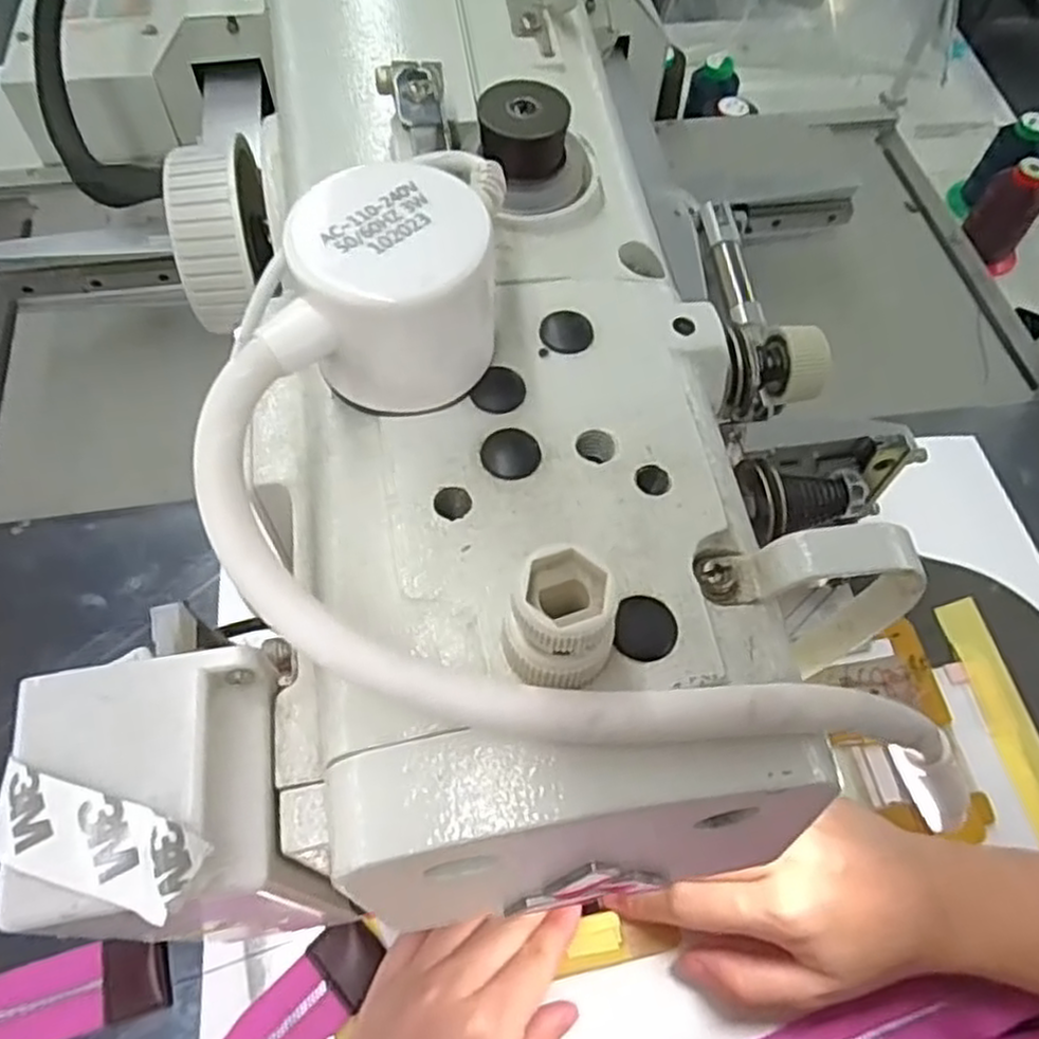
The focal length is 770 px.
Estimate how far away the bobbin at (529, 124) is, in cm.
19.7
